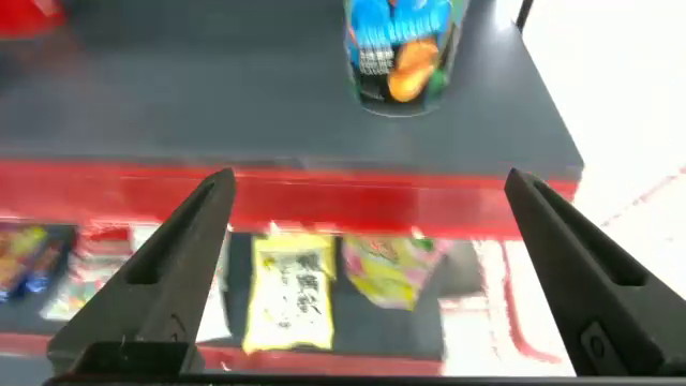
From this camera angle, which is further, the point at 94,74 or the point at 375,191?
the point at 94,74

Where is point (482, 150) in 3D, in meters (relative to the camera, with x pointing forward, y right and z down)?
(0.210, 0.085, -0.025)

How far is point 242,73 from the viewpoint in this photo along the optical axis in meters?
0.270

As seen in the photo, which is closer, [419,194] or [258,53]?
[419,194]

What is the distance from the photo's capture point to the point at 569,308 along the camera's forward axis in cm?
8.6

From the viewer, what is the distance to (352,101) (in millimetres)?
244

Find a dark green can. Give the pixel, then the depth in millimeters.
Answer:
(402, 54), 192 millimeters

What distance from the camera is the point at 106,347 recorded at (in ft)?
0.199

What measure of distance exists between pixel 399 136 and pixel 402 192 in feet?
0.119

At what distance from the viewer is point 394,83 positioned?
0.206 metres

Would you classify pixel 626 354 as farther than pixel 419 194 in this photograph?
No

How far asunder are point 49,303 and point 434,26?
25.45 inches

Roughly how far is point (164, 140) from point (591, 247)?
8.99 inches

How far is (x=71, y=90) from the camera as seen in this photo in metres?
0.264

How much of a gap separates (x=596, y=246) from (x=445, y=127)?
150 mm

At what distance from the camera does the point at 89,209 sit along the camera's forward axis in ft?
0.795

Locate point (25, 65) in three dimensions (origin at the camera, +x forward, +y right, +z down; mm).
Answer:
(289, -265, -106)

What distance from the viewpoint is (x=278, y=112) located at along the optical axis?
9.43 inches
